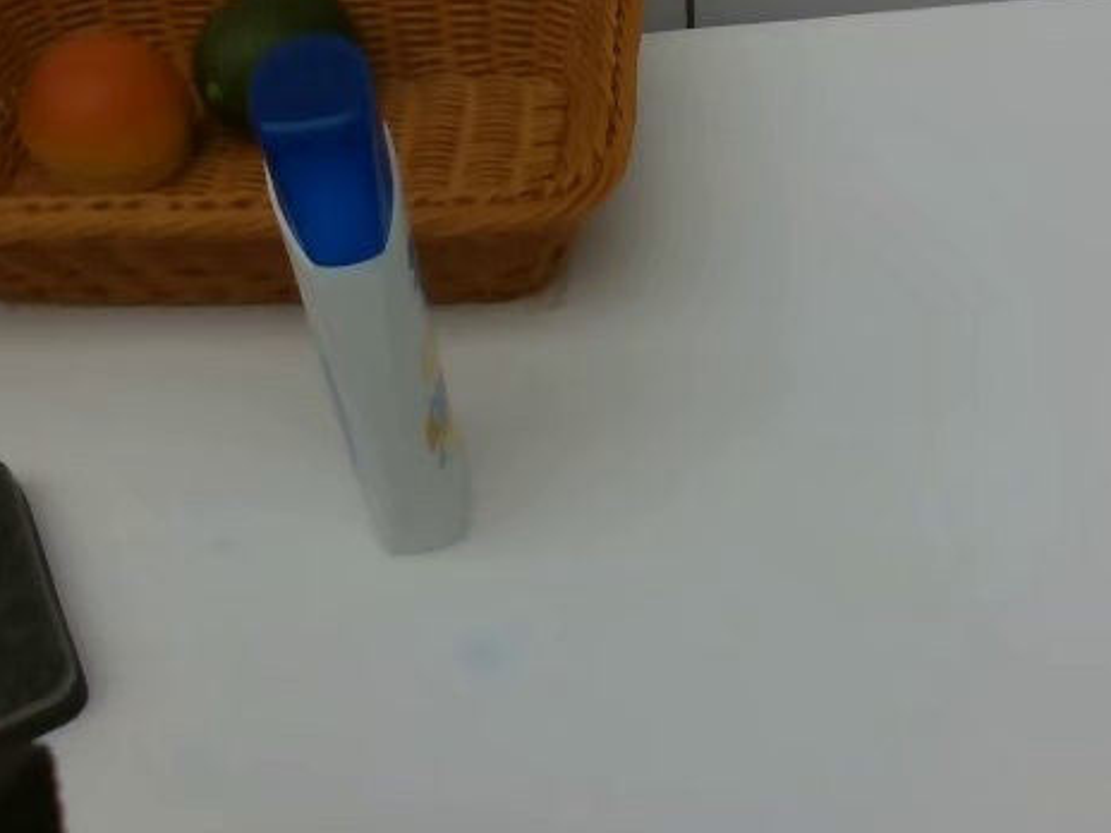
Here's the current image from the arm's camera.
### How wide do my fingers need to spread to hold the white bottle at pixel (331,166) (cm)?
About 3.1 cm across.

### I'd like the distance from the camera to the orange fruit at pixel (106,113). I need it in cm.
56.6 cm, roughly.

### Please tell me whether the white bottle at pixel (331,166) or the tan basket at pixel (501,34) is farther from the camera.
The tan basket is deeper.

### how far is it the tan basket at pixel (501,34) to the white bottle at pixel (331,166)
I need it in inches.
Roughly 11.7 in in a straight line.

